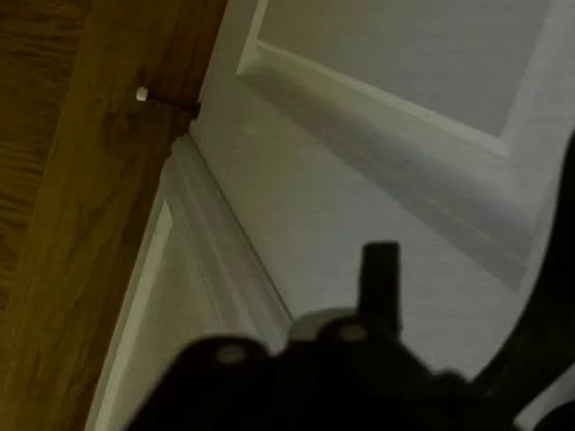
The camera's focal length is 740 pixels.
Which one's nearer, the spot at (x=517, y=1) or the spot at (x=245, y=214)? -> That would be the spot at (x=517, y=1).
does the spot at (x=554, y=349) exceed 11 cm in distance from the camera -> yes
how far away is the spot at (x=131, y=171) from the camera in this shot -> Looks like 107.8 cm.
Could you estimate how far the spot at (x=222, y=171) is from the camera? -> Estimated at 78.5 cm.
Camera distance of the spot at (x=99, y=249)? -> Depth: 109.8 cm.
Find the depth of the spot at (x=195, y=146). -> Estimated at 97.5 cm.
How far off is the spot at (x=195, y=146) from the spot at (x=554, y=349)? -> Approximately 85.5 cm.
